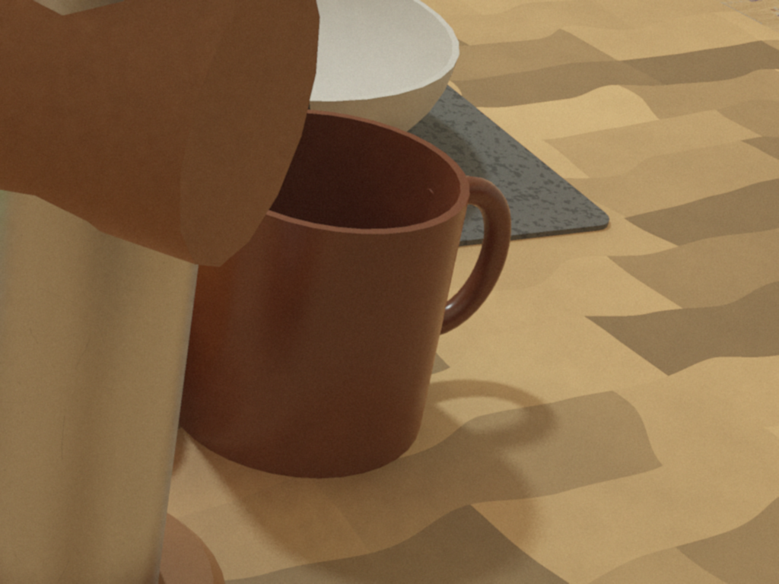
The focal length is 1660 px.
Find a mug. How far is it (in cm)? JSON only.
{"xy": [338, 304], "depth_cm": 51.2}
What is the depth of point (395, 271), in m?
0.512
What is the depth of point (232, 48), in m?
0.329
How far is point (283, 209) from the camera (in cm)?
58.9
